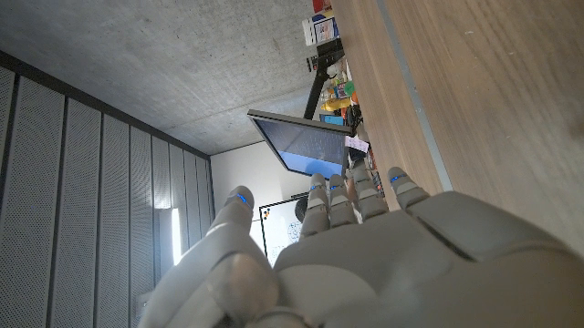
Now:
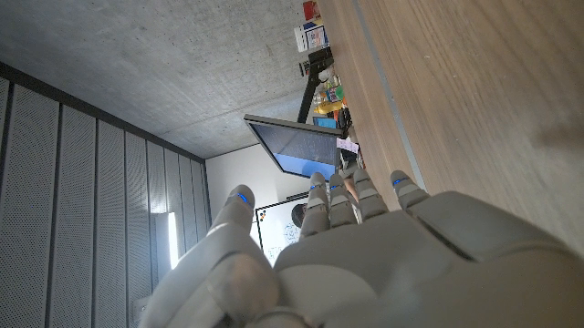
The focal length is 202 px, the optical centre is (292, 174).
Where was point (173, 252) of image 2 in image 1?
[177, 249]
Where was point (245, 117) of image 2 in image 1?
[250, 113]
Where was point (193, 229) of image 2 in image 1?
[197, 226]
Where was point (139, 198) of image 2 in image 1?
[143, 194]
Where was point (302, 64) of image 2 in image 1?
[310, 59]
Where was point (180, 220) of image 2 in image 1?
[183, 216]
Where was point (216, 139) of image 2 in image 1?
[221, 136]
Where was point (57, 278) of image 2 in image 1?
[60, 271]
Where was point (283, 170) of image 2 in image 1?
[287, 168]
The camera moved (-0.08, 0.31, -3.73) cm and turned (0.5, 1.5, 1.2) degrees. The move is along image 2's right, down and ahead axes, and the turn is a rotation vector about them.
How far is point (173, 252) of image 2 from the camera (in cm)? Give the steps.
Same point in image 1: (177, 249)
Lens distortion: small
With the camera's turn undone = (177, 249) rotated by (-0.5, -1.5, -1.2) degrees = (171, 255)
Shift in y = 255 − 252 = 3 px, too small to triangulate
Estimated depth ≈ 165.1 cm
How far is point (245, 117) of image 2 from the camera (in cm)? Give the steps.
Same point in image 1: (250, 113)
Lens distortion: small
With the camera's turn undone = (250, 113) rotated by (-0.5, -1.5, -1.2) degrees = (243, 116)
Shift in x = 243 − 245 = -2 px, too small to triangulate
Estimated depth ≈ 75.9 cm
